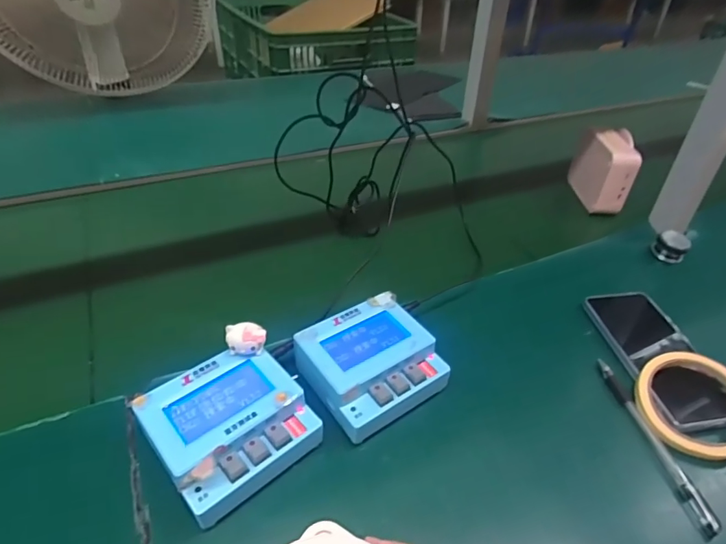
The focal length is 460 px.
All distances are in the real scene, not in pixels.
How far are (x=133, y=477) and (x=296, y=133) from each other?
0.658 m

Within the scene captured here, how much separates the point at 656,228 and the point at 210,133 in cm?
80.8

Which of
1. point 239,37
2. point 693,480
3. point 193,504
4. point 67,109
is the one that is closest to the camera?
point 193,504

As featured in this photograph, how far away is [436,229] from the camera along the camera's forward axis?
0.591 m

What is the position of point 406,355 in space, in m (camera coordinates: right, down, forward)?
(0.037, 0.071, 0.392)

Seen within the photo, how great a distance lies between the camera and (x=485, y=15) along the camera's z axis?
0.815 m

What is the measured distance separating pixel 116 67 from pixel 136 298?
68.1cm

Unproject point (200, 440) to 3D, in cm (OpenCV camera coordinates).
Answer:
(-11.1, 11.6, 32.8)

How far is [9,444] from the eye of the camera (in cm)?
36.3

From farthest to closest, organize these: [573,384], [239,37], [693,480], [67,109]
[239,37] > [67,109] > [573,384] > [693,480]

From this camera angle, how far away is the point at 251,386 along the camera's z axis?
36.5 cm

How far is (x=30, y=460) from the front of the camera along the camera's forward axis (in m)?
0.361

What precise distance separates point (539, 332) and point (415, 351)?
176mm

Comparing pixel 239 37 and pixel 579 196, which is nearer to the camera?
pixel 579 196

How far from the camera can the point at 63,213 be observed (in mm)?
669

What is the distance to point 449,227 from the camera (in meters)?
0.589

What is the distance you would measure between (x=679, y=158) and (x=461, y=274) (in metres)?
0.320

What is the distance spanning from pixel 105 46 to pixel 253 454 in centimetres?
96.1

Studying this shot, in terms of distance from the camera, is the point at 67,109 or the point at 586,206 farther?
the point at 67,109

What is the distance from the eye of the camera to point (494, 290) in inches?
20.85

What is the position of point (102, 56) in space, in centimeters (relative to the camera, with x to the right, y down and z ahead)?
(-52.5, -43.8, 97.7)

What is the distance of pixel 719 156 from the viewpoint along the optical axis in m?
0.542

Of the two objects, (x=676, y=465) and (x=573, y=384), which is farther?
(x=573, y=384)
